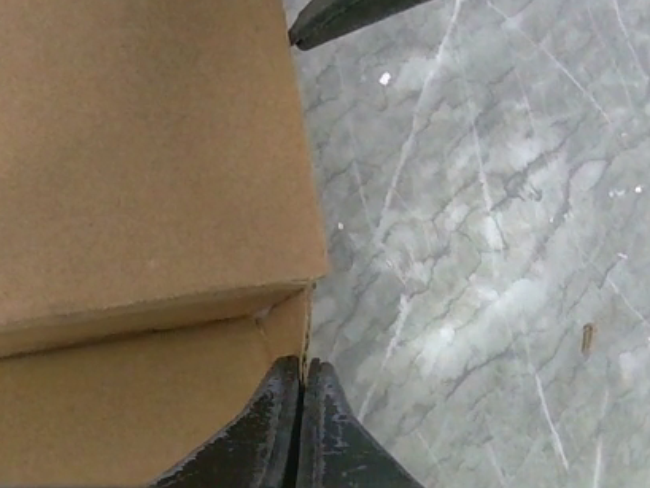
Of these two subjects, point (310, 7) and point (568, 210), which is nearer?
point (310, 7)

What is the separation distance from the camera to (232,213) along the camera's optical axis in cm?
12.5

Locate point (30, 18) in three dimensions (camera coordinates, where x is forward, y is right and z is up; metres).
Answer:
(0.122, -0.051, 0.039)

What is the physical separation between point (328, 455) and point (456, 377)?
0.121 meters

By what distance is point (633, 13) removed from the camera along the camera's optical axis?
0.245 metres

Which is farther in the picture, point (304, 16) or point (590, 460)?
point (590, 460)

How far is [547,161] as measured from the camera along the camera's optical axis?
22.4cm

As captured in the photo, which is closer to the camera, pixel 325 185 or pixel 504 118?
pixel 325 185

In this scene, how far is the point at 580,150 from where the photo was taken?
0.229 m

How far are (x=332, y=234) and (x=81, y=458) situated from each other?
0.293ft

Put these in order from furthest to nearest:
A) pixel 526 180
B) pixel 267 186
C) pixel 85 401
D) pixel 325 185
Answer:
pixel 526 180, pixel 325 185, pixel 85 401, pixel 267 186

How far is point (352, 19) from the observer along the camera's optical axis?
127mm

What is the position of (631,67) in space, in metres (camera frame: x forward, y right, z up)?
(0.240, 0.107, 0.061)

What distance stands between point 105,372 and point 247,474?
3.56 inches

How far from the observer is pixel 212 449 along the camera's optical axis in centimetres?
9.2

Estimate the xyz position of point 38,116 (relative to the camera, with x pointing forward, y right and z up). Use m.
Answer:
(0.119, -0.049, 0.021)

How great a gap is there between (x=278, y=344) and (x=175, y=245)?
53 millimetres

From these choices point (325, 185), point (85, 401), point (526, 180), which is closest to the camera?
point (85, 401)

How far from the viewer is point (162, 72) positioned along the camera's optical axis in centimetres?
12.7

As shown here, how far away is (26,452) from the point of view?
0.517 feet

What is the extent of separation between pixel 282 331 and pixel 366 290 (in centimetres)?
4.4

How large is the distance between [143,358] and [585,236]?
0.477 feet

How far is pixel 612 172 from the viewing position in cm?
23.1
